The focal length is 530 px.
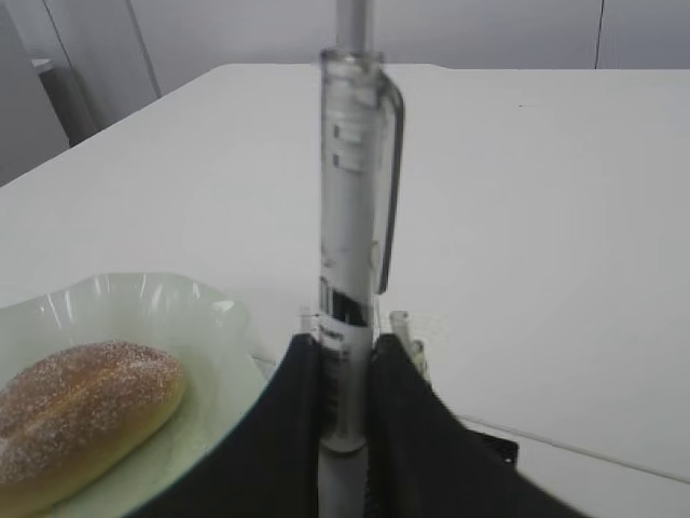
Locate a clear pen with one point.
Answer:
(355, 216)

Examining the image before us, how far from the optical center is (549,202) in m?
0.457

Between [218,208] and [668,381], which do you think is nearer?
[668,381]

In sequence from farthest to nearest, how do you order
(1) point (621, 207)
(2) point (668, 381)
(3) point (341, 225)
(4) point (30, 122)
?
(4) point (30, 122) > (1) point (621, 207) > (2) point (668, 381) > (3) point (341, 225)

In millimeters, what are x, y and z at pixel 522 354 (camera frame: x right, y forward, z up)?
(107, 324, -71)

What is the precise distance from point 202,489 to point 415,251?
36.9 centimetres

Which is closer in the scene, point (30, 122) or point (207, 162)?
point (207, 162)

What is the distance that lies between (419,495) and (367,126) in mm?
56

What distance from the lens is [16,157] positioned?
116.4 cm

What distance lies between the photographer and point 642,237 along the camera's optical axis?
1.310 ft

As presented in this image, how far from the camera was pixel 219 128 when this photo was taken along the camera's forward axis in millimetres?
714

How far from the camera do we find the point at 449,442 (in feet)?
0.248

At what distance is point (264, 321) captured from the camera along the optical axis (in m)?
0.384

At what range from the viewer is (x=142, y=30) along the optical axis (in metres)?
1.084

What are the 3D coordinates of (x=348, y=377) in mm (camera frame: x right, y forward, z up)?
(0, 106, -28)

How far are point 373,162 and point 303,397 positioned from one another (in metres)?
0.042

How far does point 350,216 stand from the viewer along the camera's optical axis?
3.75 inches

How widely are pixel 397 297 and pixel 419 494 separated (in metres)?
0.322
